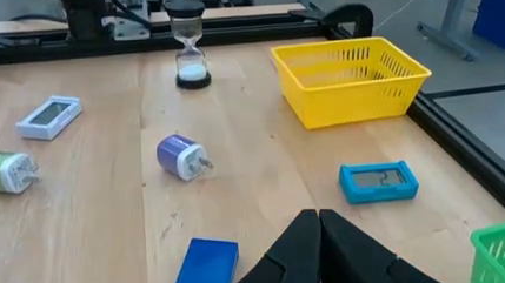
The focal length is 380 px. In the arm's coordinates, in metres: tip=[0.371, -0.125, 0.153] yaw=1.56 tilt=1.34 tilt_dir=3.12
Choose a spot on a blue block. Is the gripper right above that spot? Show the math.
Blue block: at (205, 269)
Going straight down, the gripper lands: below the picture
Error right in the picture ≈ -0.057 m
Error up in the picture ≈ 0.090 m
Picture right, in the arm's axes = (cos(yaw), sin(yaw)) = (cos(1.56), sin(1.56)) = (0.011, 1.000)
Picture up, in the arm's axes = (-sin(yaw), cos(yaw)) = (-1.000, 0.011)
Move = error right · picture right + error up · picture up = -0.057 · (0.011, 1.000) + 0.090 · (-1.000, 0.011) = (-0.091, -0.056) m
New position = tip + move = (0.371, -0.125) + (-0.091, -0.056) = (0.280, -0.181) m
Distance to move = √((-0.091)² + (-0.056)²) = 0.107 m
Lined up (within 0.02 m)? 0.107 ≥ 0.02, so no
